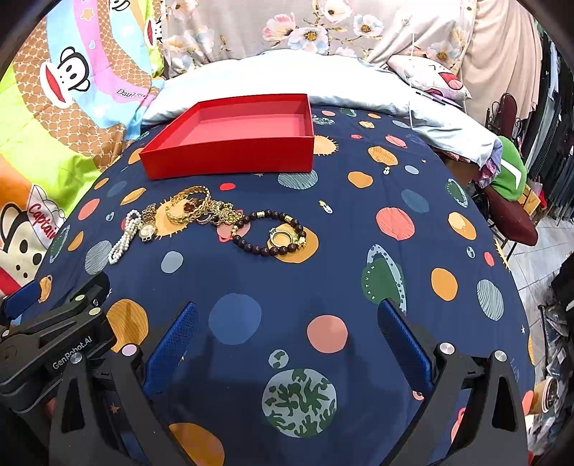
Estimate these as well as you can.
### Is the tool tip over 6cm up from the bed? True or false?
False.

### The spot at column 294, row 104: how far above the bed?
Its height is 2.6cm.

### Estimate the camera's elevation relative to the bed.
It's 16.2cm up.

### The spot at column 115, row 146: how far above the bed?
Its height is 1.8cm.

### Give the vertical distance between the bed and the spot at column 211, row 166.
It's 1.7cm up.

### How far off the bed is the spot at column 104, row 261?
It's 0.0cm up.

